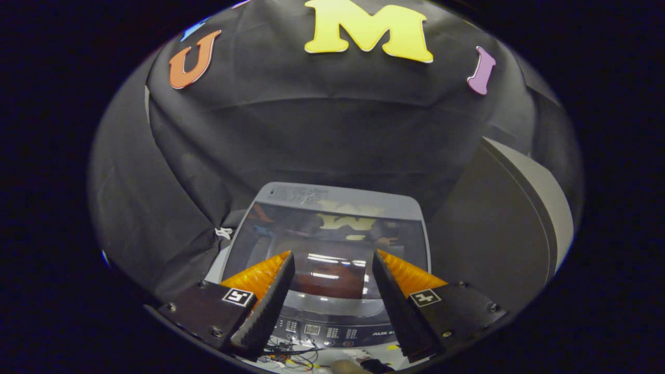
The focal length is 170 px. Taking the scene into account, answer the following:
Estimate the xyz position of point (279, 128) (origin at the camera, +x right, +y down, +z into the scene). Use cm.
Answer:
(-19.5, -23.4, 50.9)

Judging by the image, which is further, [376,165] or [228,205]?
[228,205]

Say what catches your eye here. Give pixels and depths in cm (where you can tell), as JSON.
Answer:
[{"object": "control panel", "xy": [327, 331]}, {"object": "washing machine", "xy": [332, 197]}, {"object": "black cloth wall", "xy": [322, 130], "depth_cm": 51.6}]

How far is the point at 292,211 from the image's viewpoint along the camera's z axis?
304 millimetres

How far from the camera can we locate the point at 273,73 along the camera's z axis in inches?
13.68

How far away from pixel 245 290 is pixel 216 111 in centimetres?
65.4

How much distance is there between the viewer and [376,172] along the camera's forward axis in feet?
2.188

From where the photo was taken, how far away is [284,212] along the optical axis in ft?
0.997

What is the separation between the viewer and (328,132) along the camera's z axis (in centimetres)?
52.4

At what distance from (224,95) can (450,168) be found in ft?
3.166

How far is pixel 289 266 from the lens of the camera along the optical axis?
0.417 ft

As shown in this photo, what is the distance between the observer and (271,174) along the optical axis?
0.687m

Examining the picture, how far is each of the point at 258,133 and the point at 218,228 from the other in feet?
2.750

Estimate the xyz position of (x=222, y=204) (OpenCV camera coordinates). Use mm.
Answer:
(-686, 107, 821)

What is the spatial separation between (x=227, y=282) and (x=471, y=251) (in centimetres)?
34.2

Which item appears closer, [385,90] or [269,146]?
[385,90]

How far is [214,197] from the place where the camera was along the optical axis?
0.762m

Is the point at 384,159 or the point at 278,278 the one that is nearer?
the point at 278,278
